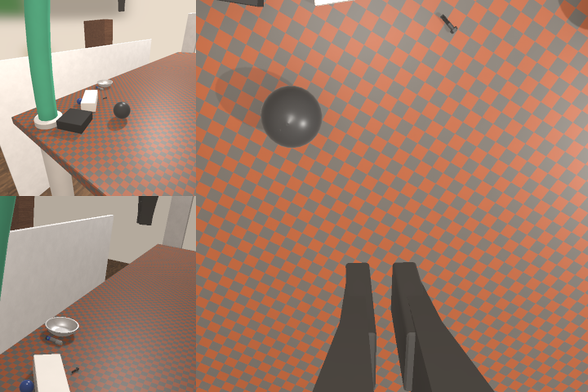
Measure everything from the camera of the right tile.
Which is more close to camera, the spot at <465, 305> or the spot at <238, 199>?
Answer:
The spot at <238, 199>
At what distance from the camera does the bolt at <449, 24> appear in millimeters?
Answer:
Approximately 396 millimeters
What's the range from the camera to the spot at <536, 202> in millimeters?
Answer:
Approximately 481 millimeters
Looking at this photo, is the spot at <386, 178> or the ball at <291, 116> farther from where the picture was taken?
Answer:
The spot at <386, 178>
